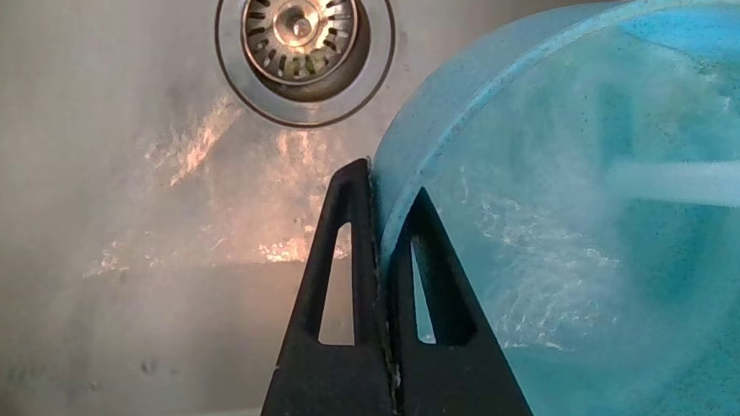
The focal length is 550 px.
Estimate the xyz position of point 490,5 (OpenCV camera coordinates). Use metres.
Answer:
(0.072, -0.122, 0.338)

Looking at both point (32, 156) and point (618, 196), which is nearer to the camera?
point (618, 196)

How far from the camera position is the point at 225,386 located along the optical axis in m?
0.337

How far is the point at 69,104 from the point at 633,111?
27.2cm

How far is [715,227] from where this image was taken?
0.174 m

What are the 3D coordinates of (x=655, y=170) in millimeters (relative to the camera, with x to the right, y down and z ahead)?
(84, -11, 170)

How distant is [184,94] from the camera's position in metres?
0.304

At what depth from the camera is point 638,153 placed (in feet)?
0.551

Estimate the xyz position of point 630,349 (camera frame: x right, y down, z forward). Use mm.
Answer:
(79, 44, 176)

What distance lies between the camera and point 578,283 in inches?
7.18

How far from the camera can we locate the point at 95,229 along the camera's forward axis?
0.301m

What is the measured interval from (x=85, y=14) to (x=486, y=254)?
24.6 centimetres

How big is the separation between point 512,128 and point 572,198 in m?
0.032

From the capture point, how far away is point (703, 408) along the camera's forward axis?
0.521 ft

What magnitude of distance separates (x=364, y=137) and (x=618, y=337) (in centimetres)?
20.1

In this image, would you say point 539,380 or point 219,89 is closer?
point 539,380

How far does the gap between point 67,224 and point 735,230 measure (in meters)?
0.306

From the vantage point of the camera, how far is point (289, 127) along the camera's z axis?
0.327m

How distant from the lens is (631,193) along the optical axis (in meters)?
0.174

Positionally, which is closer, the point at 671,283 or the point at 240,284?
the point at 671,283

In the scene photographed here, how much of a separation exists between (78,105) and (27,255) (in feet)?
0.295
